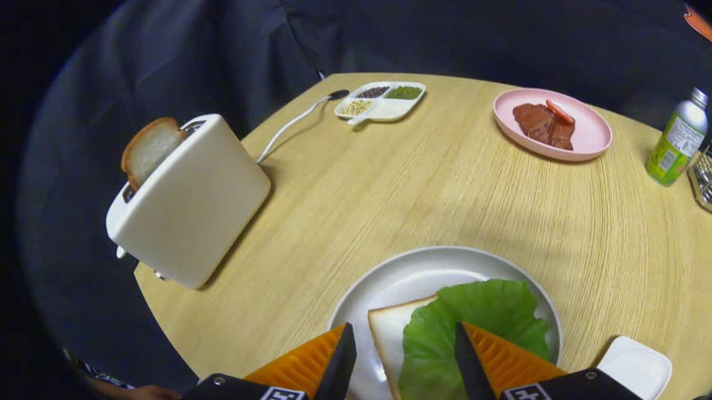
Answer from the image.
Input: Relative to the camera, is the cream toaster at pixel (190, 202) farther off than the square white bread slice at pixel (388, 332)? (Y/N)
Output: Y
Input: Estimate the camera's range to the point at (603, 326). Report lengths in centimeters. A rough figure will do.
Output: 14 centimeters
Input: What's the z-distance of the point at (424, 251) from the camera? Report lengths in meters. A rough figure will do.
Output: 0.23 meters
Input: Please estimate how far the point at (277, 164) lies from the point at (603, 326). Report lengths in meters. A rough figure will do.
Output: 0.53 meters
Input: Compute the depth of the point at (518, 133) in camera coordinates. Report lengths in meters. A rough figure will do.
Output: 0.30 meters
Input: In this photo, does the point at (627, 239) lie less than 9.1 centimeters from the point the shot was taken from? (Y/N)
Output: N
